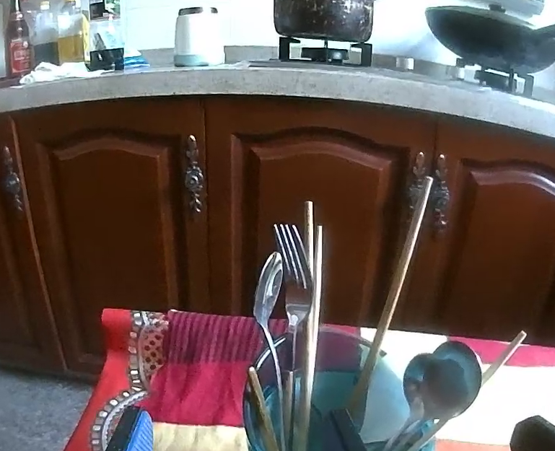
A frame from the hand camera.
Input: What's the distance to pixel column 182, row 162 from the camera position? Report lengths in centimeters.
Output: 79.0 centimeters
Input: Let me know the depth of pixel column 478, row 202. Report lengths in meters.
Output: 0.766 meters
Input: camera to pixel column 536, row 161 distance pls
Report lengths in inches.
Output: 28.5 inches
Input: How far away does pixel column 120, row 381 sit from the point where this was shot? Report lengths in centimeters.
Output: 43.4 centimeters
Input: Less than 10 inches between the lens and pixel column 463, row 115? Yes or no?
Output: No
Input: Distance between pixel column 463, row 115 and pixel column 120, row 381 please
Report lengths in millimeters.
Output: 655 millimeters
